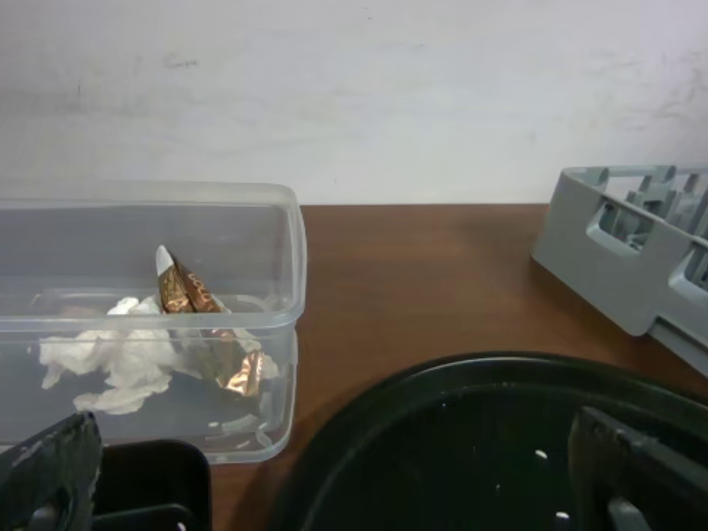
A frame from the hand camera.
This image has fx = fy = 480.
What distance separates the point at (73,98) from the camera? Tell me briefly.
Somewhere near 513 mm.

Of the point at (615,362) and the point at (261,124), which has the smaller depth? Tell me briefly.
The point at (615,362), it seems.

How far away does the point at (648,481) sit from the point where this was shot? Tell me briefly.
Around 73 mm.

